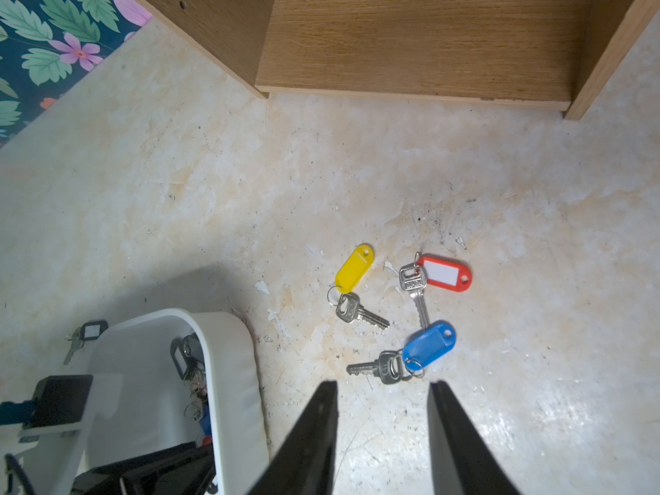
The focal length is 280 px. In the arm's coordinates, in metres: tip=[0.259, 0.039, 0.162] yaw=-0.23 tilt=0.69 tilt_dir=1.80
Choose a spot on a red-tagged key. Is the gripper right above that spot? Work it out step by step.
Red-tagged key: at (447, 274)
Going straight down, the gripper lands at: (434, 328)
Error right in the image ≈ 0.012 m
Error up in the image ≈ 0.042 m
Image right, in the arm's axes = (cos(yaw), sin(yaw)) = (cos(-0.23), sin(-0.23)) = (0.974, -0.228)
Image up, in the arm's axes = (-sin(yaw), cos(yaw)) = (0.228, 0.974)
Move = error right * image right + error up * image up = 0.012 * (0.974, -0.228) + 0.042 * (0.228, 0.974) = (0.021, 0.038) m
New position = tip + move = (0.259, 0.039) + (0.021, 0.038) = (0.280, 0.077) m
Length of the move = sqrt(0.021^2 + 0.038^2) = 0.043 m
Lined up (within 0.02 m)? 0.043 >= 0.02, so no
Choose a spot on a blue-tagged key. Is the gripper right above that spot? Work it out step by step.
Blue-tagged key: at (434, 343)
Going straight down, the gripper lands at: (434, 328)
Error right in the image ≈ -0.002 m
Error up in the image ≈ -0.011 m
Image right, in the arm's axes = (cos(yaw), sin(yaw)) = (cos(-0.23), sin(-0.23)) = (0.974, -0.228)
Image up, in the arm's axes = (-sin(yaw), cos(yaw)) = (0.228, 0.974)
Move = error right * image right + error up * image up = -0.002 * (0.974, -0.228) + (-0.011) * (0.228, 0.974) = (-0.004, -0.010) m
New position = tip + move = (0.259, 0.039) + (-0.004, -0.010) = (0.255, 0.029) m
Length of the move = sqrt((-0.004)^2 + (-0.010)^2) = 0.011 m
Lined up (within 0.02 m)? 0.011 < 0.02, so yes
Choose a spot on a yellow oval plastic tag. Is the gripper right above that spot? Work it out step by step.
Yellow oval plastic tag: at (358, 264)
Going straight down, the gripper lands at: (434, 328)
Error right in the image ≈ -0.069 m
Error up in the image ≈ 0.051 m
Image right, in the arm's axes = (cos(yaw), sin(yaw)) = (cos(-0.23), sin(-0.23)) = (0.974, -0.228)
Image up, in the arm's axes = (-sin(yaw), cos(yaw)) = (0.228, 0.974)
Move = error right * image right + error up * image up = -0.069 * (0.974, -0.228) + 0.051 * (0.228, 0.974) = (-0.056, 0.065) m
New position = tip + move = (0.259, 0.039) + (-0.056, 0.065) = (0.203, 0.104) m
Length of the move = sqrt((-0.056)^2 + 0.065^2) = 0.086 m
Lined up (within 0.02 m)? 0.086 >= 0.02, so no
